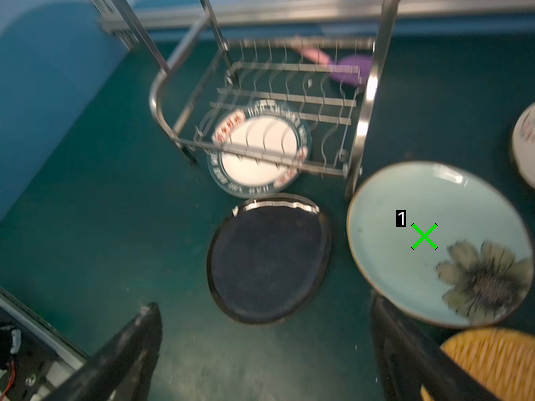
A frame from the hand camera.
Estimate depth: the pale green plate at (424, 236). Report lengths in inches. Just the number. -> 12.0
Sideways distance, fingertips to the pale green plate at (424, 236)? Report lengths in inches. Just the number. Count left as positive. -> -8.8
